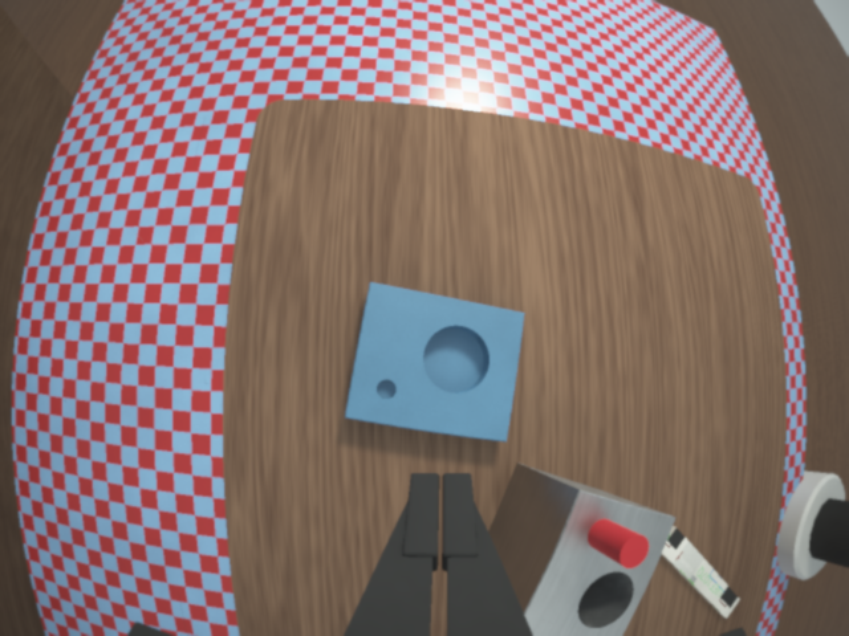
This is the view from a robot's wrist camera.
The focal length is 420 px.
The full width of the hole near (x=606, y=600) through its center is 26 millimetres.
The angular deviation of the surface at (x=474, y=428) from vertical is 90°.
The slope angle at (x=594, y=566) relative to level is 0°.
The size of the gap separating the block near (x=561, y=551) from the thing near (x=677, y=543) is 57 millimetres.
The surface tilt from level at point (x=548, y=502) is 90°.
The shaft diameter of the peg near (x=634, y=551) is 12 millimetres.
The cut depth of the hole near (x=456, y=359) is 9 millimetres.
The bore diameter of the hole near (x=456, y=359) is 30 millimetres.
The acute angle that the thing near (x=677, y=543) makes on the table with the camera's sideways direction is 45°.
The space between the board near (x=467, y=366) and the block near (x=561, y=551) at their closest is 15 millimetres.
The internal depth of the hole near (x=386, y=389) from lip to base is 4 millimetres.
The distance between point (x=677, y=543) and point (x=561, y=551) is 133 millimetres.
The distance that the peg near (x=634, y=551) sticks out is 22 millimetres.
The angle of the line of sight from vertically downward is 13°.
